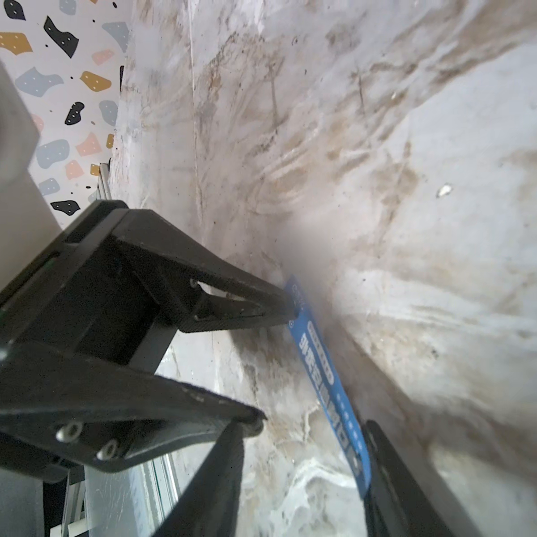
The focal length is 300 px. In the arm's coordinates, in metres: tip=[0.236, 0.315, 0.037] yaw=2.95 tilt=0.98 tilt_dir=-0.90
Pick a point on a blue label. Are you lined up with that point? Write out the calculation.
Blue label: at (315, 356)
Where the gripper would land, going straight down: (342, 423)
Gap right in the picture ≈ -0.014 m
Gap up in the picture ≈ 0.020 m
Picture right, in the arm's axes = (cos(yaw), sin(yaw)) = (cos(2.95), sin(2.95)) = (-0.982, 0.190)
Picture up, in the arm's axes = (-sin(yaw), cos(yaw)) = (-0.190, -0.982)
Move = gap right · picture right + gap up · picture up = -0.014 · (-0.982, 0.190) + 0.020 · (-0.190, -0.982) = (0.010, -0.022) m
Goal = tip + move = (0.236, 0.315) + (0.010, -0.022) = (0.246, 0.293) m
Distance to move = √(0.010² + (-0.022)²) = 0.024 m
Lined up (within 0.02 m)? 0.024 ≥ 0.02, so no
